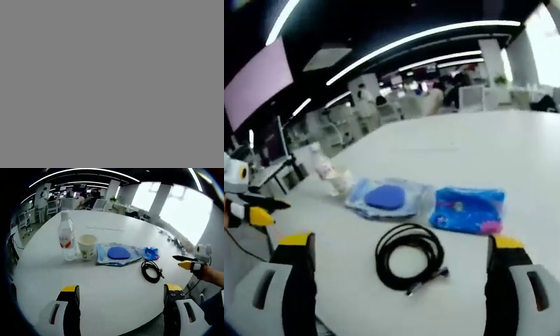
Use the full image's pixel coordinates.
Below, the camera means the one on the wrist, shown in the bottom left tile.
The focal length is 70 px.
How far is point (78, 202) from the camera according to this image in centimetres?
150.9

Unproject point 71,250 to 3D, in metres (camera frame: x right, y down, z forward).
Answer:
(-0.161, -0.013, 0.214)

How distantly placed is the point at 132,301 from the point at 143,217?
264.4cm

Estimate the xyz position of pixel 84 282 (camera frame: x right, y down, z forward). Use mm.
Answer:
(-111, 88, 202)

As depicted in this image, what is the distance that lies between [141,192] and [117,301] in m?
4.447

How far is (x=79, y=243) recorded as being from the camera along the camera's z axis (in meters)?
0.209

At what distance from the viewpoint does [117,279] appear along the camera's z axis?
25.0cm

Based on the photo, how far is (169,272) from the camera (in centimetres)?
35.6

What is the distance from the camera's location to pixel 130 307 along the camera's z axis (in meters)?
0.183

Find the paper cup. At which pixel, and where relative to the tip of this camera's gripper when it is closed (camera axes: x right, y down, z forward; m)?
(87, 247), offset (-0.098, -0.073, 0.094)

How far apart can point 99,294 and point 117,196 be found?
224.05 inches

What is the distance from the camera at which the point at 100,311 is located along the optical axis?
6.05 inches

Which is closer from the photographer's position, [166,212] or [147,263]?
[147,263]

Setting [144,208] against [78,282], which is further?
[144,208]

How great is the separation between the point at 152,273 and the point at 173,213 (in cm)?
261.7

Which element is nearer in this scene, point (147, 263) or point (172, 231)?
point (147, 263)

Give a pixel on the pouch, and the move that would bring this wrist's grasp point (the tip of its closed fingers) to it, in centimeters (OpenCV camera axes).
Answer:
(151,253), offset (19.6, -5.5, 29.3)

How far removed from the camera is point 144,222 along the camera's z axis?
1.119 m

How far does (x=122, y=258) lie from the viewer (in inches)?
12.69

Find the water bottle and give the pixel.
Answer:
(66, 240)
